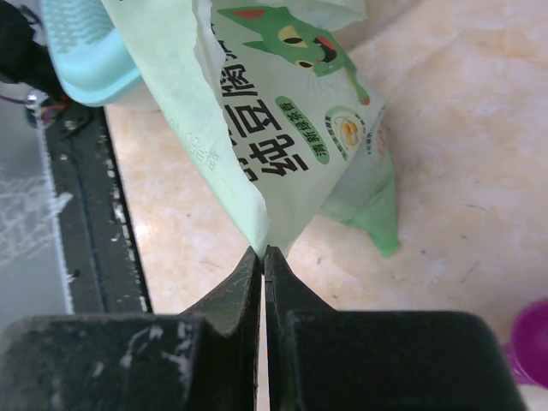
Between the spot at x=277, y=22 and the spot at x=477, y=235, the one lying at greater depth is the spot at x=477, y=235.
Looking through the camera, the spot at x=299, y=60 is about 21.9 cm away.
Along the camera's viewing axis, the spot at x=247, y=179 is 13.6 cm out.
